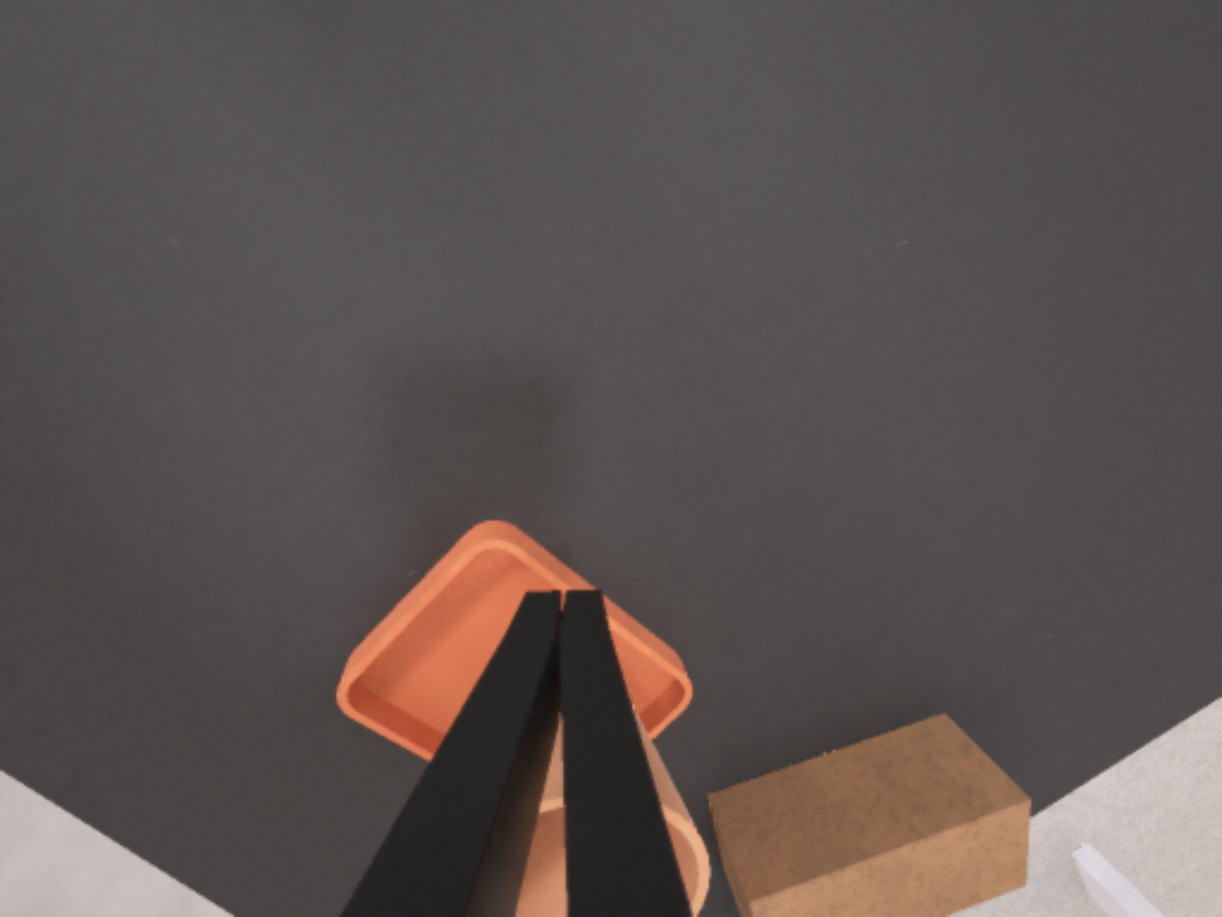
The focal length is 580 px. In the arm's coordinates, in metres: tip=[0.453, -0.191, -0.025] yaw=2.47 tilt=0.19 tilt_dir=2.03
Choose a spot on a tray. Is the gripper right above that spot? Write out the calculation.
Tray: at (466, 636)
Where the gripper would land: (543, 514)
Offset right in the picture ≈ -0.029 m
Offset up in the picture ≈ -0.044 m
Picture right, in the arm's axes = (cos(yaw), sin(yaw)) = (cos(2.47), sin(2.47)) = (-0.783, 0.622)
Picture up, in the arm's axes = (-sin(yaw), cos(yaw)) = (-0.622, -0.783)
Move = offset right × picture right + offset up × picture up = -0.029 × (-0.783, 0.622) + (-0.044) × (-0.622, -0.783) = (0.050, 0.016) m
Target = tip + move = (0.453, -0.191) + (0.050, 0.016) = (0.503, -0.175) m
Length of the move = √(0.050² + 0.016²) = 0.052 m
Lined up (within 0.02 m)? 0.052 ≥ 0.02, so no
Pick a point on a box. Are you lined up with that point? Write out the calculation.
Box: at (877, 829)
Where the gripper would land: (543, 514)
Offset right in the picture ≈ 0.120 m
Offset up in the picture ≈ -0.129 m
Picture right, in the arm's axes = (cos(yaw), sin(yaw)) = (cos(2.47), sin(2.47)) = (-0.783, 0.622)
Picture up, in the arm's axes = (-sin(yaw), cos(yaw)) = (-0.622, -0.783)
Move = offset right × picture right + offset up × picture up = 0.120 × (-0.783, 0.622) + (-0.129) × (-0.622, -0.783) = (-0.014, 0.176) m
Target = tip + move = (0.453, -0.191) + (-0.014, 0.176) = (0.439, -0.015) m
Length of the move = √((-0.014)² + 0.176²) = 0.177 m
Lined up (within 0.02 m)? 0.177 ≥ 0.02, so no
